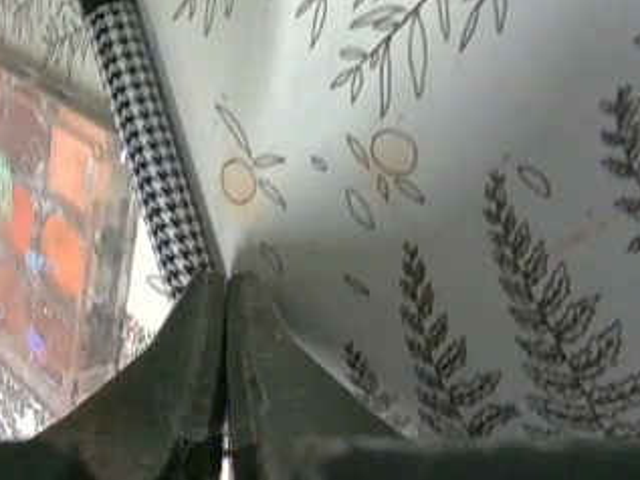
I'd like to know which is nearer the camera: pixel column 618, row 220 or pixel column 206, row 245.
pixel column 618, row 220

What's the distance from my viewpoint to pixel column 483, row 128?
0.117 m

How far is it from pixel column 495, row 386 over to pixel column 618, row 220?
0.030 m

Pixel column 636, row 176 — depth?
0.105 m

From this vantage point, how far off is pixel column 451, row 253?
0.124 m

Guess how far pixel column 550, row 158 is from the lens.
0.111 m

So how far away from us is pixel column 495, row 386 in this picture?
0.123 m

